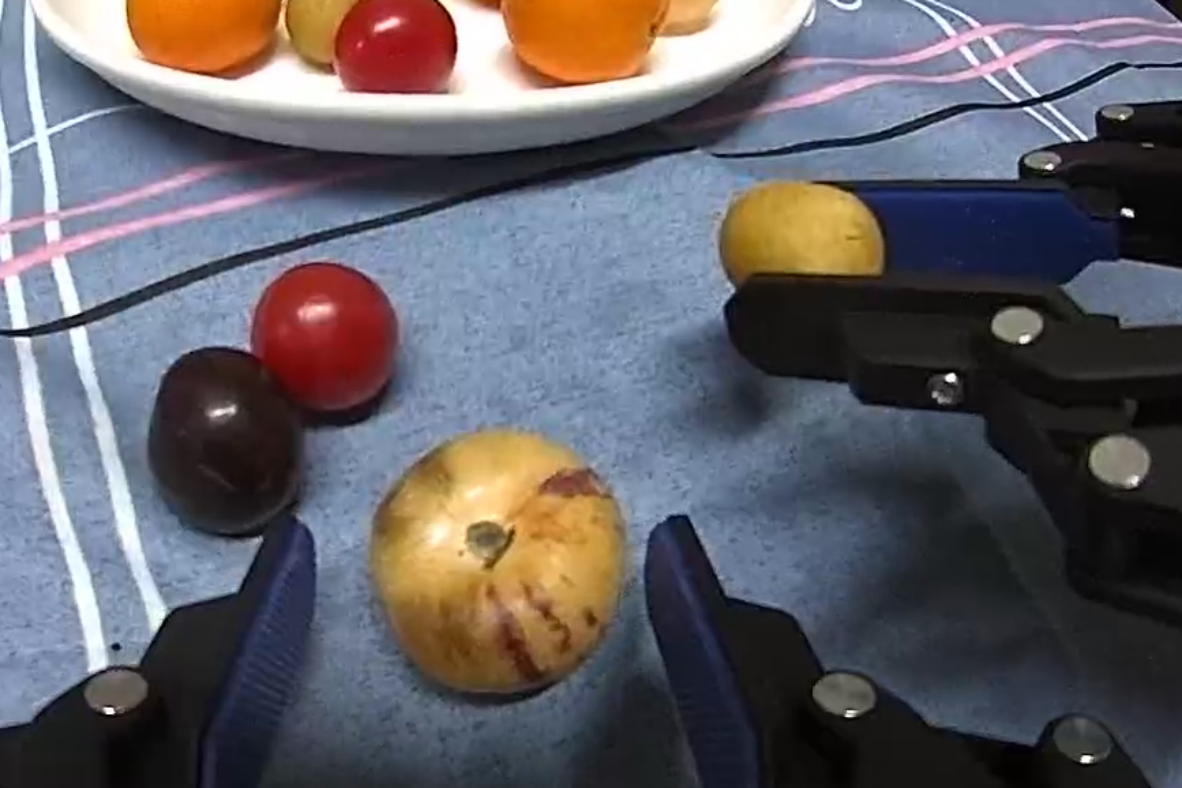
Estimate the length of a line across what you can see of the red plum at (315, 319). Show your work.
Actual size ≈ 2.9 cm
Opposite edges: (279, 276), (380, 396)
Size in pixels = √((380 − 279)² + (396 − 276)²) = 157 px
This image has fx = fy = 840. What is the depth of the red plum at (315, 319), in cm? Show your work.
Distance = focal length × actual size / size in pixels = 840 × 2.9 / 157 = 15.5 cm
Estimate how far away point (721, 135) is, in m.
0.221
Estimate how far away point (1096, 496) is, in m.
0.066
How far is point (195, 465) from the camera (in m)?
0.131
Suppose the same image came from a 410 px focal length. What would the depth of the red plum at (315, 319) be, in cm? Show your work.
Distance = focal length × actual size / size in pixels = 410 × 2.9 / 157 = 7.6 cm
